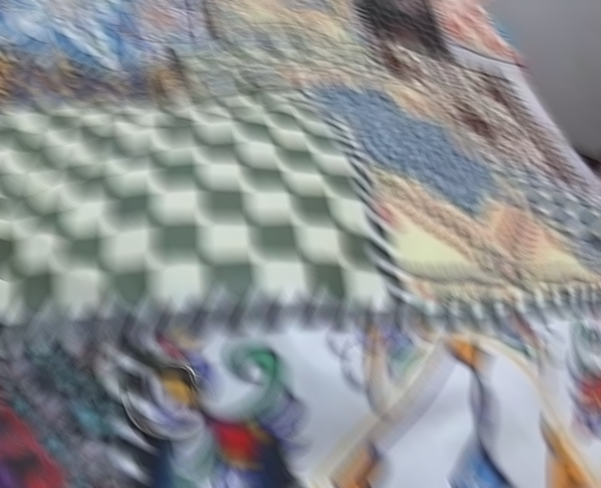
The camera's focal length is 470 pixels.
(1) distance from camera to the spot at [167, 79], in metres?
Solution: Looks like 0.337 meters.
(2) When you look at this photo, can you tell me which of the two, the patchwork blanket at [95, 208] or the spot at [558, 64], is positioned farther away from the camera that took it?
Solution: The spot at [558, 64], I'd say.
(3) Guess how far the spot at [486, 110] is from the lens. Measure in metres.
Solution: Maybe 0.508 meters.
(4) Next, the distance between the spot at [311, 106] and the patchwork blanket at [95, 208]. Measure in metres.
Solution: It comes to 0.122 meters.
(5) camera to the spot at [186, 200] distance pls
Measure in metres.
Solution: 0.144 meters or so.
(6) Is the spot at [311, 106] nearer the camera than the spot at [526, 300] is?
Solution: No.
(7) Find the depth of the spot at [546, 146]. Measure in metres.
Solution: Roughly 0.496 meters from the viewpoint.
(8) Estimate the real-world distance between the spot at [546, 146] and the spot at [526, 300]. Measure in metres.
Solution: Roughly 0.421 meters.
